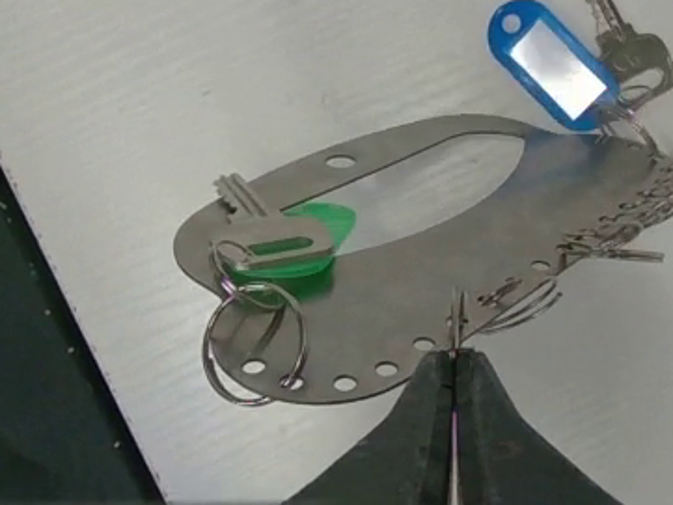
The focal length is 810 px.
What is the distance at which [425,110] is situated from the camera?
0.258m

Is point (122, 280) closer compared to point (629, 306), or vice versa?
point (629, 306)

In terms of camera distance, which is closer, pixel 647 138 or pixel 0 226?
pixel 647 138

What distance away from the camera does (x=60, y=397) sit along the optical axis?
283mm

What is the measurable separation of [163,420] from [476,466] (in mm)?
203

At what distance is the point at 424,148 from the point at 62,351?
0.138 m

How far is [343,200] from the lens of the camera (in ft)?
0.865

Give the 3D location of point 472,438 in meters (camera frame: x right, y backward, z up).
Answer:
(0.017, -0.099, -0.023)

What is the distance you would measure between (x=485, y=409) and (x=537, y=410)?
15.5 centimetres

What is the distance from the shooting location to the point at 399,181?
0.853ft

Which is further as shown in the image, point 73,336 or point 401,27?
point 73,336

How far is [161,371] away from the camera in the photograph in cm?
27.7

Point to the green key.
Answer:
(295, 237)

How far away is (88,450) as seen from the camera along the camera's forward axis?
0.282 meters

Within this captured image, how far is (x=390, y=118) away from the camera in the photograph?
26.0 centimetres

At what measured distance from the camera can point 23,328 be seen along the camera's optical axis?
284 mm

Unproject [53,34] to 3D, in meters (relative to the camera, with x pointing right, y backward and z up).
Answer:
(-0.090, -0.278, 0.070)
